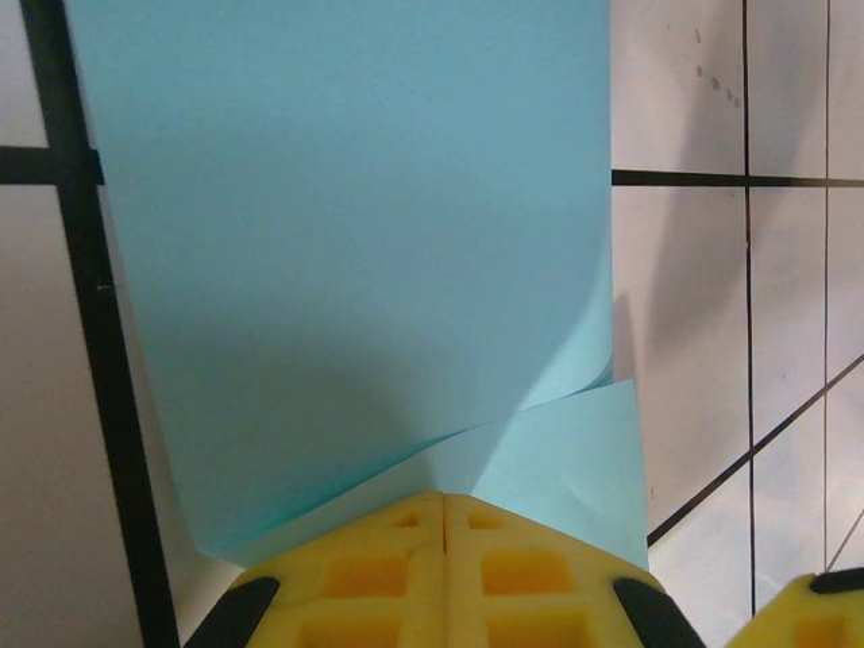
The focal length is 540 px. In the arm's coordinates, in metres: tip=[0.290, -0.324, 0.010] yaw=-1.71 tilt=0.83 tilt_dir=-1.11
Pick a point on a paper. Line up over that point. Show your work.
Paper: pixel (358, 189)
Spot straight below the gripper: (432, 519)
Offset right in the picture ~ -0.016 m
Offset up in the picture ~ 0.056 m
Picture right, in the arm's axes = (cos(yaw), sin(yaw)) = (cos(-1.71), sin(-1.71)) = (-0.139, -0.990)
Picture up, in the arm's axes = (-sin(yaw), cos(yaw)) = (0.990, -0.139)
Move = offset right * picture right + offset up * picture up = -0.016 * (-0.139, -0.990) + 0.056 * (0.990, -0.139) = (0.058, 0.008) m
New position = tip + move = (0.290, -0.324) + (0.058, 0.008) = (0.348, -0.316) m
Distance to move = sqrt(0.058**2 + 0.008**2) = 0.059 m
Lined up before moving (within 0.02 m)? 0.059 >= 0.02, so no
